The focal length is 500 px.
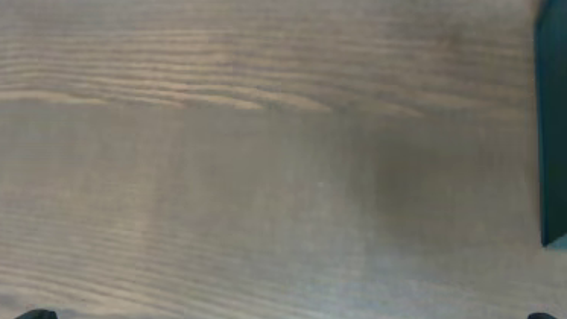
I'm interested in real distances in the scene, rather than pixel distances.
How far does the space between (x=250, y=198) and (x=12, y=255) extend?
227 mm

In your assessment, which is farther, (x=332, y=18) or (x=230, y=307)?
(x=332, y=18)

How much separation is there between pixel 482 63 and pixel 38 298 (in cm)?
42.2

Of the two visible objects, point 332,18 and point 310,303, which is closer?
point 310,303

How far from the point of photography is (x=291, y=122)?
16.53 inches

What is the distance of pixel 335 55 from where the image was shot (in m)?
0.430

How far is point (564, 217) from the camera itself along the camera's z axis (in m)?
0.301

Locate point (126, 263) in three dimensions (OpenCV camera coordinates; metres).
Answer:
(-0.132, 0.088, 0.415)

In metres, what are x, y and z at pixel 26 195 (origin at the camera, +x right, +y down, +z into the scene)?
(-0.241, 0.033, 0.461)

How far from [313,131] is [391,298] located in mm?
146

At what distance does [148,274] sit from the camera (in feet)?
1.334

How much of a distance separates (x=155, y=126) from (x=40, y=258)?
0.155 metres

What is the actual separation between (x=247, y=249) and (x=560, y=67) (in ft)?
0.850

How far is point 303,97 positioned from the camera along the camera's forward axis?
1.393 feet

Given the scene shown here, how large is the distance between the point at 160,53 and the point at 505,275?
35.5cm

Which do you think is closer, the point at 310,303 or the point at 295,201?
the point at 310,303

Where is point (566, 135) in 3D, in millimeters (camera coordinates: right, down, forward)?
(175, -15, 303)

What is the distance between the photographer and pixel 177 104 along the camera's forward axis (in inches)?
17.86

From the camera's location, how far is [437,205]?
0.369 m

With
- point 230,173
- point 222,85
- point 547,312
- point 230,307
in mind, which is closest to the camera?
point 547,312

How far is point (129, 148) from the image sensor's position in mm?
451

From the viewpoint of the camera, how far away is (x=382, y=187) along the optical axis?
38.4cm

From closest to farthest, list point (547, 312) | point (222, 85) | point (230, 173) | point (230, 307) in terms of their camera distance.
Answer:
point (547, 312) < point (230, 307) < point (230, 173) < point (222, 85)
